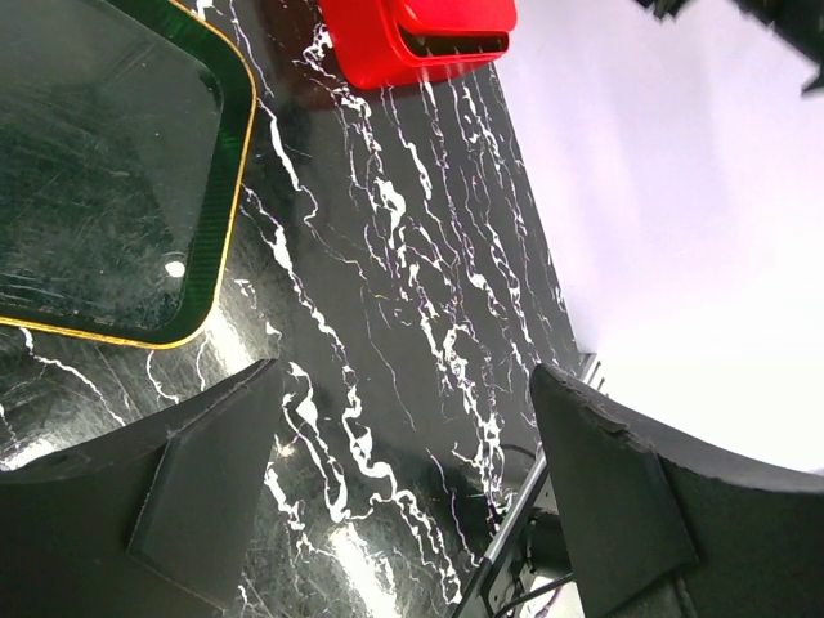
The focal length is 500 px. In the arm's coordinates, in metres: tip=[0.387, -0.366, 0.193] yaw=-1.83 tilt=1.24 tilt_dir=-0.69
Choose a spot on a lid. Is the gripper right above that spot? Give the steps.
Lid: at (453, 25)
Where the gripper would land: (146, 385)
Error right in the image ≈ 0.163 m
Error up in the image ≈ 0.276 m
Image right, in the arm's axes = (cos(yaw), sin(yaw)) = (cos(-1.83), sin(-1.83)) = (-0.256, -0.967)
Image up, in the arm's axes = (-sin(yaw), cos(yaw)) = (0.967, -0.256)
Move = error right × image right + error up × image up = 0.163 × (-0.256, -0.967) + 0.276 × (0.967, -0.256) = (0.225, -0.228) m
Target = tip + move = (0.387, -0.366) + (0.225, -0.228) = (0.612, -0.594) m
Distance to move = √(0.225² + (-0.228)²) = 0.320 m
Lined up (within 0.02 m)? 0.320 ≥ 0.02, so no
